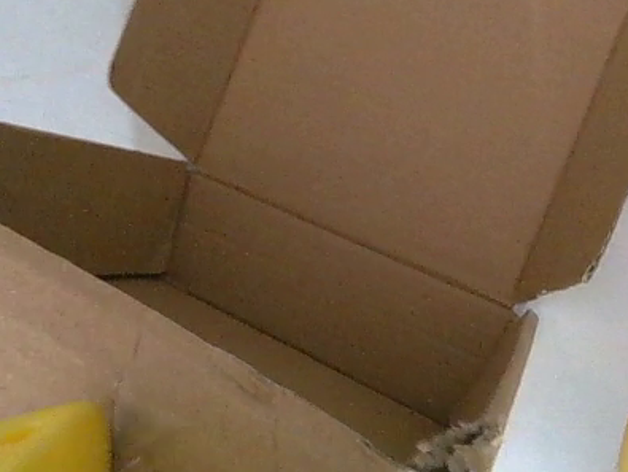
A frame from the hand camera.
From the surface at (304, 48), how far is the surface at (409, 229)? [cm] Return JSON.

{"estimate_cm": 8.6}

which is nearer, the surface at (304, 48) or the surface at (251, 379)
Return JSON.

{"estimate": "surface at (251, 379)"}

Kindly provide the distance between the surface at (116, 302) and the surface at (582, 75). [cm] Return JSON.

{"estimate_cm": 17.9}

